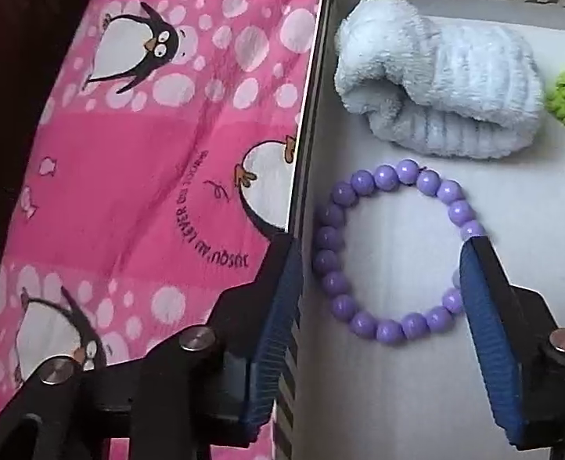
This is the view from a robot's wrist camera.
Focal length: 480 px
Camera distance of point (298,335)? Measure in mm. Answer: 165
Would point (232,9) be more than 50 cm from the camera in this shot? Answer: no
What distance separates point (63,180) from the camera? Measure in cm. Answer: 20.4
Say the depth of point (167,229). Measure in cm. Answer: 19.3
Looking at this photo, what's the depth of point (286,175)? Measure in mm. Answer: 193
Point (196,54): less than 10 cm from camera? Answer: no
